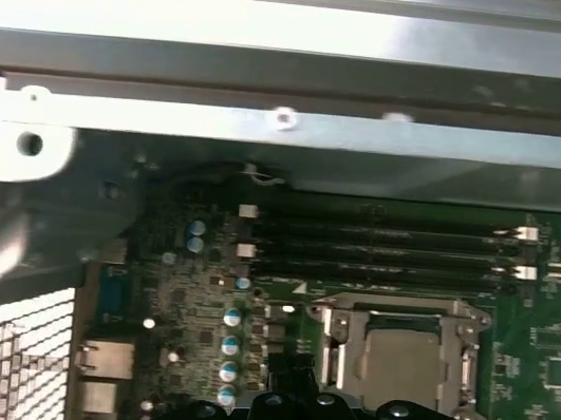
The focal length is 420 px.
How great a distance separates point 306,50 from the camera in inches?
10.46

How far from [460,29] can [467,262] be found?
0.150 metres

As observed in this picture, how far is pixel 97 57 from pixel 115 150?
0.061 metres

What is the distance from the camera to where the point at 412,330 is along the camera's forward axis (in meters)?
0.225

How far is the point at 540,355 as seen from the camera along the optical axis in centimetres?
23.8

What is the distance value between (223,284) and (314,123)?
0.157m

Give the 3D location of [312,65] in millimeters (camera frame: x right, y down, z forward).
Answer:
(6, -29, 84)

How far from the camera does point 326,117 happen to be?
3.33 inches

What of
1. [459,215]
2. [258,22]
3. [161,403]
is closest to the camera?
[161,403]

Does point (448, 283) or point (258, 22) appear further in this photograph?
point (258, 22)

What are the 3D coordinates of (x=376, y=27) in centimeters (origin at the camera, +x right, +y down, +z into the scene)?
(6.1, -11.6, 26.9)

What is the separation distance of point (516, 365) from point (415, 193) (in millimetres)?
114

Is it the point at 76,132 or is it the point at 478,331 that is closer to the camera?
the point at 76,132

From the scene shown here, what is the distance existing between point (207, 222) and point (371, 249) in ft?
0.300

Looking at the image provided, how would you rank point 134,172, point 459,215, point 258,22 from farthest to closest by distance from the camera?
point 258,22 > point 459,215 > point 134,172

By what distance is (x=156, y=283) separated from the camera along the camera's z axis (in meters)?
0.225

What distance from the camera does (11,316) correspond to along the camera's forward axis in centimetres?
13.9

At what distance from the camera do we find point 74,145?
0.084m

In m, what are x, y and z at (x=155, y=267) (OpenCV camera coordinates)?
(-0.068, 0.031, 0.226)

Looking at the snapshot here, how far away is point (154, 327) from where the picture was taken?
0.731 feet

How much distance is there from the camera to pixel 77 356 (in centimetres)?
19.1
